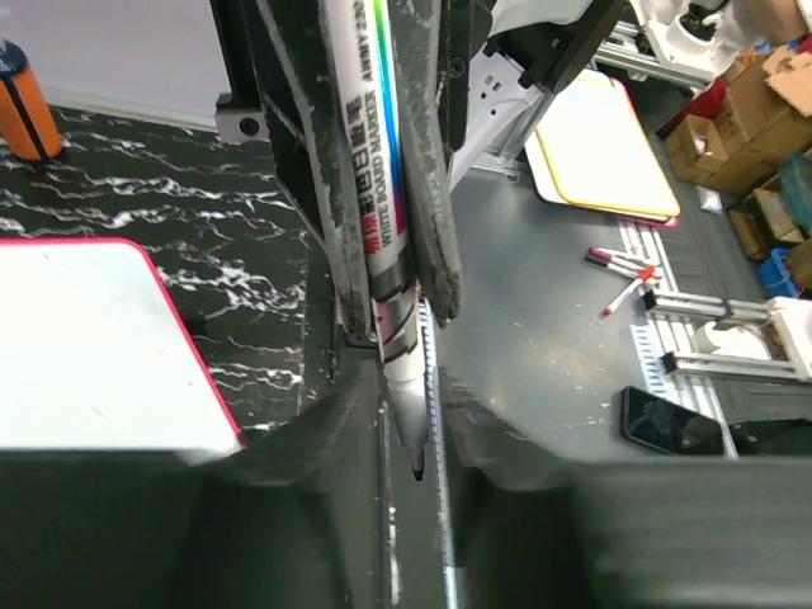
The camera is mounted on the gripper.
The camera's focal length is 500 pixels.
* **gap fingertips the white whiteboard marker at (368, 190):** 6.9 centimeters
